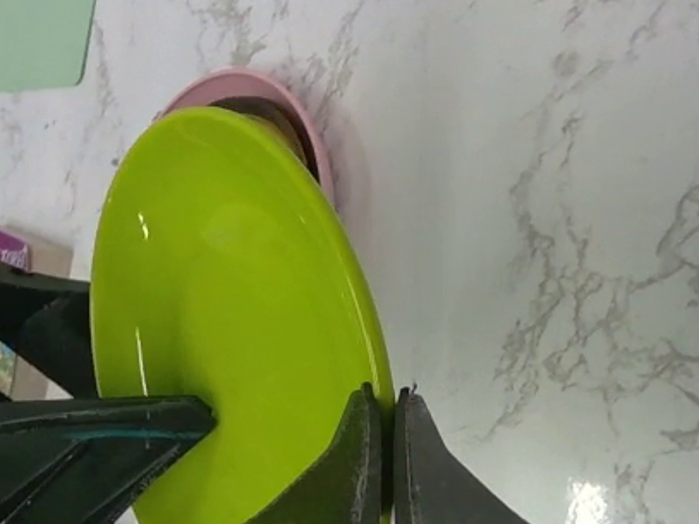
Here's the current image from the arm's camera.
**Question:** whats closer to the camera the spot at 557,473 or the spot at 81,440
(1) the spot at 557,473
(2) the spot at 81,440
**Answer:** 2

**Question:** How far back from the lens is the spot at 109,103?
(1) 39.6 centimetres
(2) 27.5 centimetres
(3) 57.1 centimetres
**Answer:** 3

**Question:** What's the z-distance of the spot at 282,466 from the camera?
(1) 19.2 centimetres
(2) 4.2 centimetres
(3) 40.9 centimetres
(4) 9.0 centimetres
**Answer:** 1

